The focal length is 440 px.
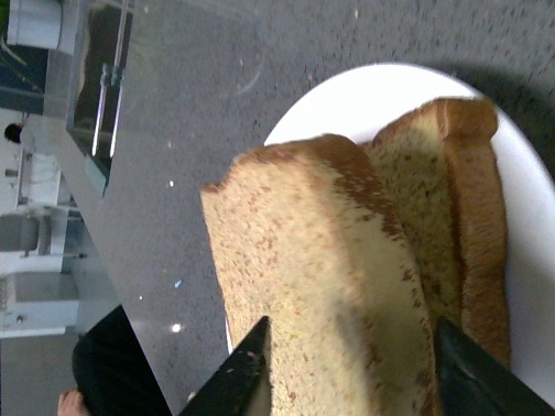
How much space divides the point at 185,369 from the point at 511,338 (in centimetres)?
32.9

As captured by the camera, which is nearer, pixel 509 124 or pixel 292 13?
pixel 509 124

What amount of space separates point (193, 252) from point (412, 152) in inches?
11.59

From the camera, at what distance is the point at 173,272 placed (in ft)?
1.42

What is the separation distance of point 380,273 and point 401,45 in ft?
0.44

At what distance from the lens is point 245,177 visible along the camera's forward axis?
0.15 meters

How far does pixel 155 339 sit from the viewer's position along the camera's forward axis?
468 millimetres

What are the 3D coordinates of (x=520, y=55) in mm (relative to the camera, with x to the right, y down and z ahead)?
(84, -53, 147)

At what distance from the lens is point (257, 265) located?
0.483 feet

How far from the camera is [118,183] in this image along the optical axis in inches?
26.11

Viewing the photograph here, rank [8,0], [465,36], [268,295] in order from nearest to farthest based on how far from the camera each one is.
[268,295] < [465,36] < [8,0]

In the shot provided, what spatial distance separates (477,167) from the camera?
0.383 ft

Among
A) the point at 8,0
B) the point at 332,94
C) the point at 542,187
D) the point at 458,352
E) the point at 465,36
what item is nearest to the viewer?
the point at 458,352

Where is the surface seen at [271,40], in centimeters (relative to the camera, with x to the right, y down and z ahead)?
(-0.4, -11.3, 30.2)

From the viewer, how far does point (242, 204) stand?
15.2cm

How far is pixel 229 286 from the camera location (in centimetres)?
17.7

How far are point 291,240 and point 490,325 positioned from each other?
0.06 m

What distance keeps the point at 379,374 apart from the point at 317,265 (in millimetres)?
30

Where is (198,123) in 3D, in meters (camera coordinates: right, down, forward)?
(-0.070, -0.075, 0.405)

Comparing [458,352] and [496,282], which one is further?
[496,282]

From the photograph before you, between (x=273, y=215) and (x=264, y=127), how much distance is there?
181mm

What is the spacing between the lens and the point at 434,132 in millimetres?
122

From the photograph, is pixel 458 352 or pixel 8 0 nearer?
pixel 458 352
